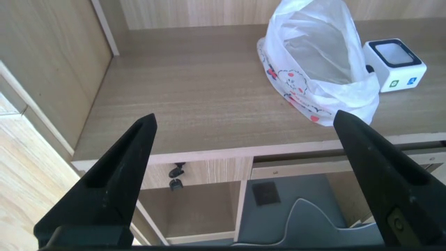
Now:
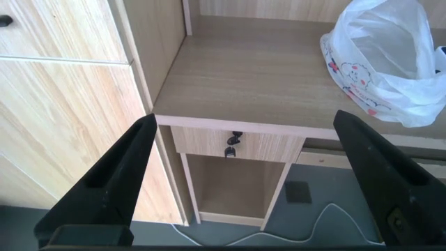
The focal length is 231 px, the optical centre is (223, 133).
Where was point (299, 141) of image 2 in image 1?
[248, 160]
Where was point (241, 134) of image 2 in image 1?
[184, 164]
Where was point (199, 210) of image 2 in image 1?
[165, 236]
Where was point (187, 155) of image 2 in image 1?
hidden
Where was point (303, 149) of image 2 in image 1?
[254, 165]
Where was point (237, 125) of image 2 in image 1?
[175, 157]
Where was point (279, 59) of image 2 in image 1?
[216, 71]
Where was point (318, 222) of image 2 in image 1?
[289, 220]
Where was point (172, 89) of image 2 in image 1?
[97, 125]
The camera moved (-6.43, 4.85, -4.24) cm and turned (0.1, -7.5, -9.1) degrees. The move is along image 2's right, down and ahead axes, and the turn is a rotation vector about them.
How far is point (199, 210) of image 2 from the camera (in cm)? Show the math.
Match in image 1: (165, 236)
Lens distortion: small
With the camera's turn undone = (165, 236) rotated by (-0.1, 7.5, 9.1) degrees = (181, 226)
Parallax in x = 181 - 199 = -18 px
Pixels from centre = 181 - 223 = -42 px
Depth = (focal length * move right - pixels from centre * move ahead) / parallax = (231 * (-6.43) - (-42) * (-4.24)) / (-18) = (-1485.33 - 178.08) / (-18) = -1663.41 / (-18) = 92.4 cm
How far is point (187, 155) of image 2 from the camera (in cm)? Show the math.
Match in image 1: hidden, so can't triangulate
Depth by eye: about 63.9 cm
